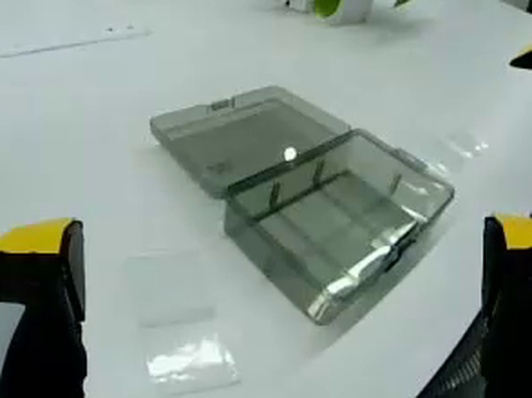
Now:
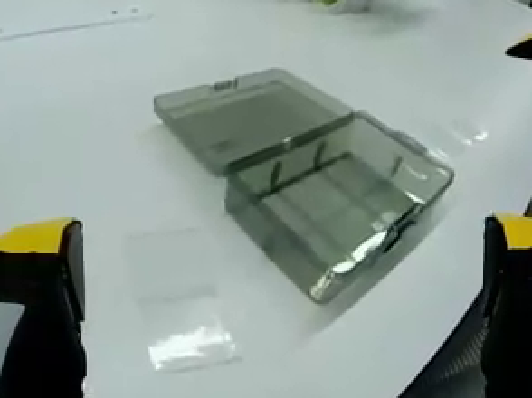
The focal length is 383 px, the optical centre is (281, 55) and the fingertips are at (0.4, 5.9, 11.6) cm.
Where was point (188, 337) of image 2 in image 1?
[187, 358]
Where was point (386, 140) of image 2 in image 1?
[385, 157]
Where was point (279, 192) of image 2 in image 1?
[278, 212]
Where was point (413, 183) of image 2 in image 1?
[412, 199]
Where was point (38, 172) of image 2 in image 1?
[35, 190]
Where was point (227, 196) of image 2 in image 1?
[225, 218]
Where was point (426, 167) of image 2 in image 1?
[425, 183]
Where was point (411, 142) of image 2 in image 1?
[410, 158]
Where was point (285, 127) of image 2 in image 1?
[283, 145]
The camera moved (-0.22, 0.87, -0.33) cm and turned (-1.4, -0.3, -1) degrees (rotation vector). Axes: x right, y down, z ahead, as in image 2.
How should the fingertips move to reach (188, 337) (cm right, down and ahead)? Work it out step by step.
Same point in image 1: (187, 358)
Lens distortion: too large to triangulate
Estimated depth ~ 17.7 cm
Right of the camera ~ -5.5 cm
Down from the camera ~ 16.7 cm
Offset = (right, down, depth) - fingertips = (-5.5, 16.7, 17.7) - (0.4, 5.9, 11.6) = (-5.9, 10.8, 6.1) cm
Between the fingers? no
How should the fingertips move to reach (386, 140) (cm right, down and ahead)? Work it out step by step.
Same point in image 1: (385, 157)
Lens distortion: small
With the camera's turn undone = (385, 157) rotated by (1.4, 0.3, 1) degrees = (385, 149)
Disparity in y = 149 - 140 = 9 px, too small to triangulate
Estimated depth ~ 34.2 cm
Right of the camera ~ 9.8 cm
Down from the camera ~ 7.9 cm
Offset = (right, down, depth) - fingertips = (9.8, 7.9, 34.2) - (0.4, 5.9, 11.6) = (9.4, 2.0, 22.6) cm
Between the fingers? no
